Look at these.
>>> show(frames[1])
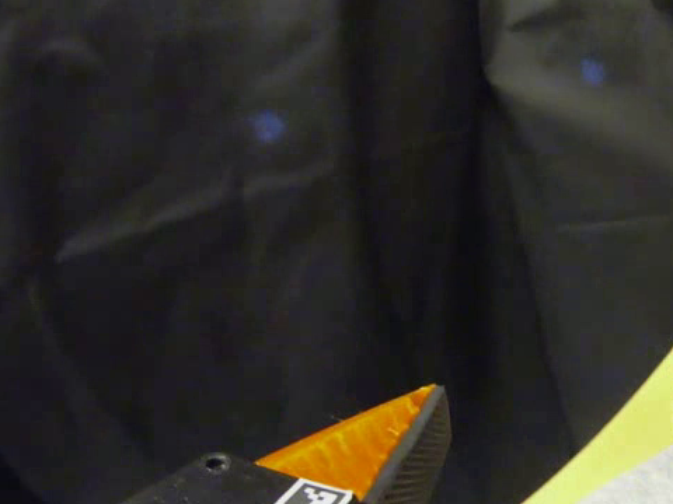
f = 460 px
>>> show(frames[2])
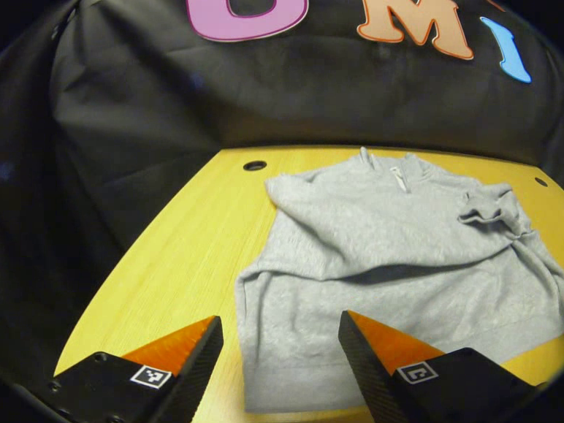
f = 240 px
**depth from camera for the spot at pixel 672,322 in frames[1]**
23.4 inches.

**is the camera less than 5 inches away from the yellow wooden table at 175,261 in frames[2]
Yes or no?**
No.

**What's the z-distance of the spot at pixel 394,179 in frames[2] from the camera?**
15.1 inches.

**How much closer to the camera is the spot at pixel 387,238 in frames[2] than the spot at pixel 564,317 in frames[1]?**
21.1 inches.

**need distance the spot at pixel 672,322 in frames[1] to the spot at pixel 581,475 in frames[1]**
20.9 inches.

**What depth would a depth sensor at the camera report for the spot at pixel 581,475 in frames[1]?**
9.7 inches.

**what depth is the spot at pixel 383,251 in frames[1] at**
20.0 inches.

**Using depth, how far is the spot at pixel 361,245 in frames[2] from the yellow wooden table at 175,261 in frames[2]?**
9.2 inches.

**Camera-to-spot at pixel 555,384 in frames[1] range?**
32.2 inches.

